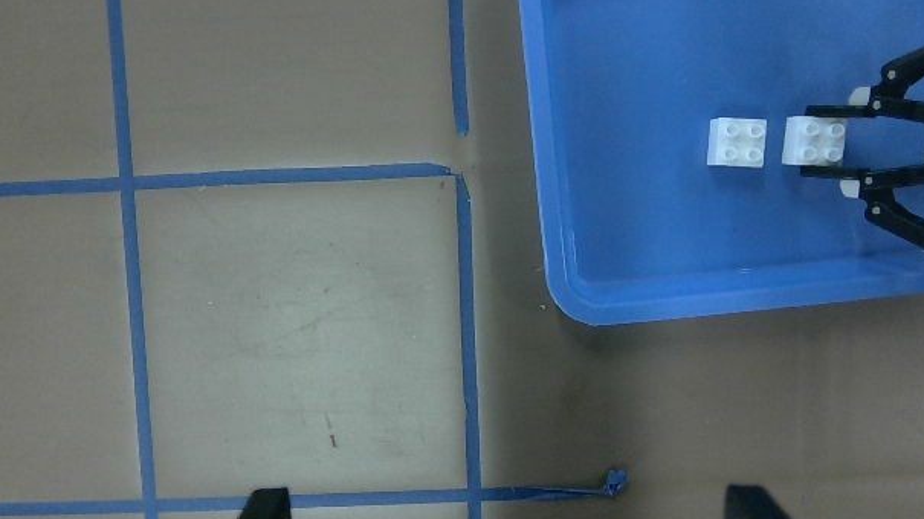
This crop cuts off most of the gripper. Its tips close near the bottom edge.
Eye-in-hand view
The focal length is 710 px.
the blue tray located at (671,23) vert. offset from the gripper axis, wrist cam: 173mm up.
the blue tray lateral offset from the jaws: 138mm to the right.
remaining stroke from the fingertips to the blue tray: 353mm.
